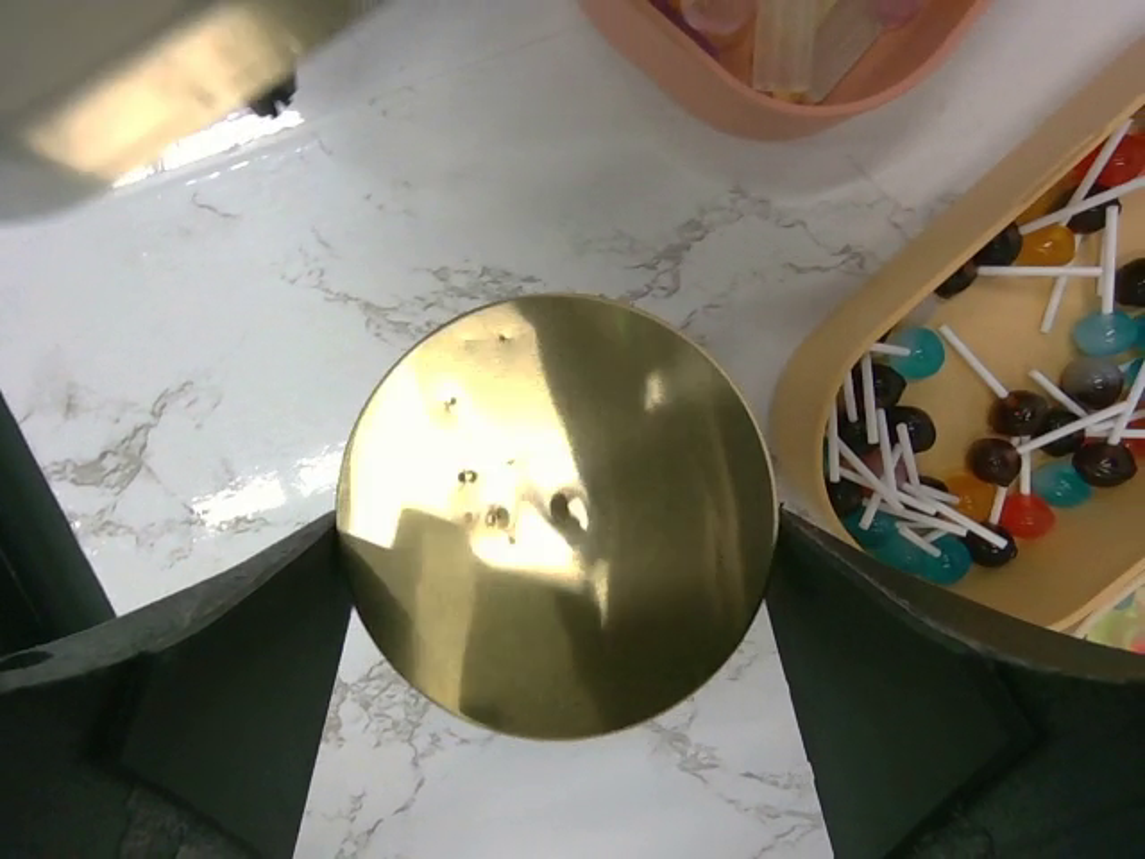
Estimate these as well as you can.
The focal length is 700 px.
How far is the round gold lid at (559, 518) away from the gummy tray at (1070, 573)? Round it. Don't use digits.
sixteen centimetres
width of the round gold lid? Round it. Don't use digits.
eight centimetres
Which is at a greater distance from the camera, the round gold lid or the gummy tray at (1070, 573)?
the gummy tray
